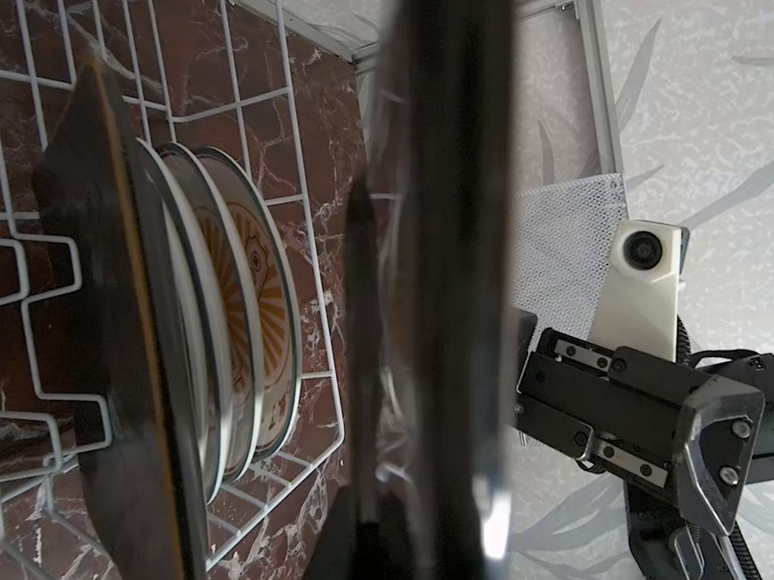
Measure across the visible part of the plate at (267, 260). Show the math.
Real span ≈ 15.4 cm
Opposite edges: (233, 160), (287, 438)
Span in the image = √((287 - 233)² + (438 - 160)²) = 283 px
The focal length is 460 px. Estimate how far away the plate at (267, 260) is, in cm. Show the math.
Distance = focal length × real span / span in the image = 460 × 15.4 / 283 = 25.0 cm
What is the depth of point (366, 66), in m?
0.81
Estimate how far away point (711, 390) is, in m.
0.21
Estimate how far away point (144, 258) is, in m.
0.14
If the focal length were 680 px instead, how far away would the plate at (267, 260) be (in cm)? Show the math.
Distance = focal length × real span / span in the image = 680 × 15.4 / 283 = 37.0 cm
